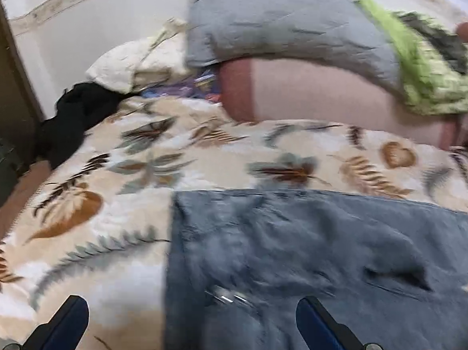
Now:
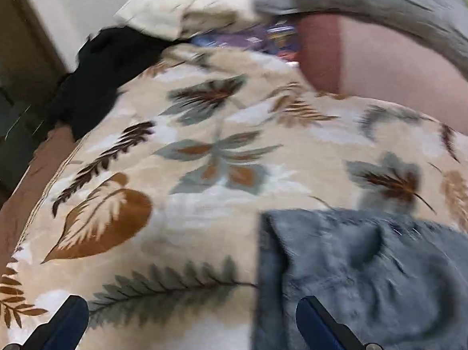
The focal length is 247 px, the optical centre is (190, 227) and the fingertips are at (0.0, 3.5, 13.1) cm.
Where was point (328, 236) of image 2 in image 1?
[219, 203]
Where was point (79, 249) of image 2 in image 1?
[52, 231]
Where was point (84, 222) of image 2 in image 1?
[56, 213]
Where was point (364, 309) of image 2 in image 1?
[247, 241]
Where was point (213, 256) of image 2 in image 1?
[141, 226]
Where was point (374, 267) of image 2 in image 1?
[252, 214]
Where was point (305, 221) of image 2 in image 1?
[202, 196]
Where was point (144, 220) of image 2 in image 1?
[97, 210]
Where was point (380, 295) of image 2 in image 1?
[260, 230]
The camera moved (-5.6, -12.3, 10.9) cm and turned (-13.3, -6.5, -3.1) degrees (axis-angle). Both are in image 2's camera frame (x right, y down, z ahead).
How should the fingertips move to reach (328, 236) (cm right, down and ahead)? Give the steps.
Match in image 1: (219, 203)
Lens distortion: significant, but it mostly cancels in the depth
With the camera's turn undone = (219, 203) rotated by (13.3, 6.5, 3.1) degrees = (253, 144)
Shift in y = 144 - 236 = -92 px
Pixels from centre = 144 - 227 = -83 px
Depth = (focal length * move down - pixels from centre * move ahead) / shift = (247 * (-12.3) - (-83) * 10.9) / (-92) = (-3038.1 - (-904.7)) / (-92) = -2133.4 / (-92) = 23.2 cm
Right of the camera: about 14.6 cm
Down from the camera: about 1.0 cm
From the fingertips = (right, down, depth) - fingertips = (14.6, 1.0, 23.2) - (0.0, 3.5, 13.1) = (14.6, -2.5, 10.1) cm
Would the fingertips close on that exact spot? no
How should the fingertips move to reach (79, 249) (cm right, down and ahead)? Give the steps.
Match in image 1: (52, 231)
Lens distortion: significant, but it mostly cancels in the depth
With the camera's turn undone = (52, 231) rotated by (13.3, 6.5, 3.1) degrees = (85, 168)
Shift in y = 168 - 249 = -81 px
Pixels from centre = 168 - 227 = -59 px
Depth = (focal length * move down - pixels from centre * move ahead) / shift = (247 * (-12.3) - (-59) * 10.9) / (-81) = (-3038.1 - (-643.1)) / (-81) = -2395 / (-81) = 29.6 cm
Right of the camera: about -14.4 cm
Down from the camera: about 2.8 cm
From the fingertips = (right, down, depth) - fingertips = (-14.4, 2.8, 29.6) - (0.0, 3.5, 13.1) = (-14.4, -0.7, 16.5) cm
Would the fingertips close on that exact spot? no
